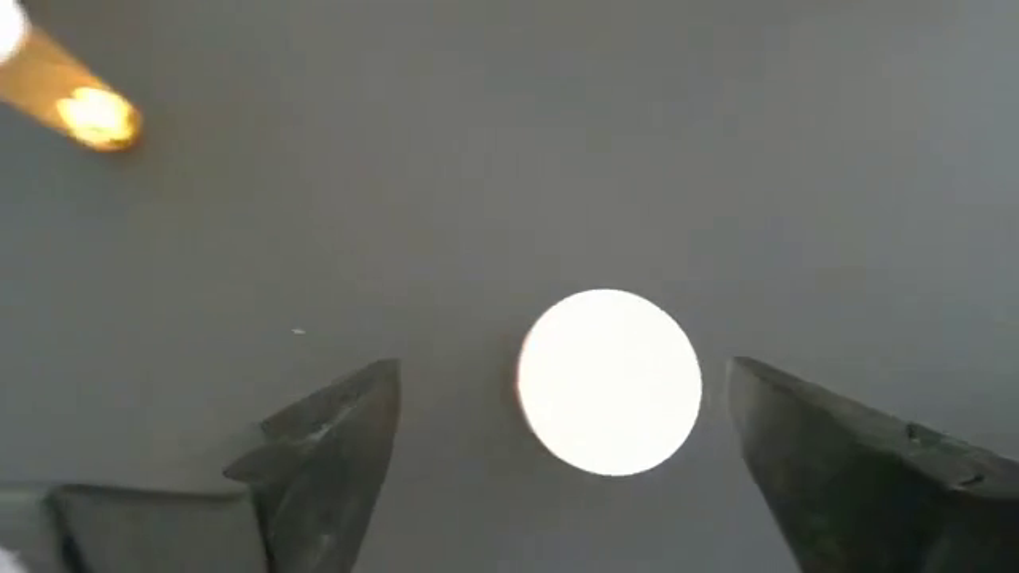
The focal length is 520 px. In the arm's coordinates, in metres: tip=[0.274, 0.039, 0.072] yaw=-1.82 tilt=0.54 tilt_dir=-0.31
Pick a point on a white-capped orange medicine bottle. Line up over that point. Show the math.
White-capped orange medicine bottle: pixel (607, 382)
Where the gripper would land: (549, 376)
Error right in the picture ≈ 0.015 m
Error up in the picture ≈ -0.002 m
Picture right, in the arm's axes = (cos(yaw), sin(yaw)) = (cos(-1.82), sin(-1.82)) = (-0.247, -0.969)
Picture up, in the arm's axes = (-sin(yaw), cos(yaw)) = (0.969, -0.247)
Move = error right · picture right + error up · picture up = 0.015 · (-0.247, -0.969) + (-0.002) · (0.969, -0.247) = (-0.006, -0.014) m
New position = tip + move = (0.274, 0.039) + (-0.006, -0.014) = (0.268, 0.025) m
Distance to move = √((-0.006)² + (-0.014)²) = 0.015 m
Lined up before the move (within 0.02 m)? 0.015 < 0.02, so yes
